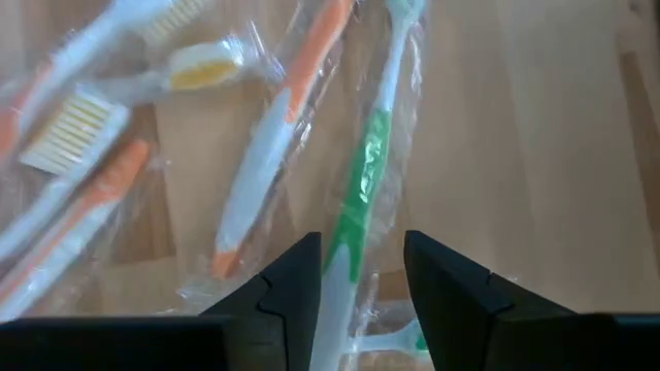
Which is the more distant of the point at 465,272 and the point at 417,330?
Answer: The point at 417,330.
How far back from the lens is the green-and-white toothbrush seen at 363,186?
Answer: 12.0cm.
I'd like the distance from the camera to the point at 567,297.
Answer: 12.5cm.
